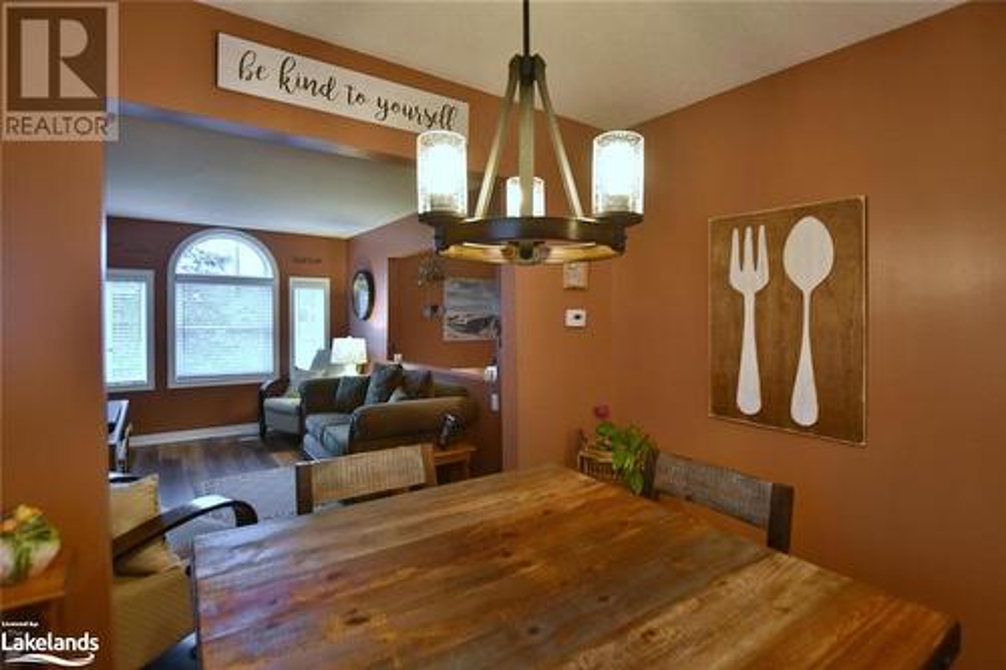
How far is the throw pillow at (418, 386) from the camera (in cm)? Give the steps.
Edges: (401, 384), (432, 384)
Real span ≈ 26.4 cm
Span in pixels = 432 - 401 = 31 px
Focal length ≈ 500 px
Depth = focal length * real span / span in pixels = 500 * 26.4 / 31 = 425.8 cm
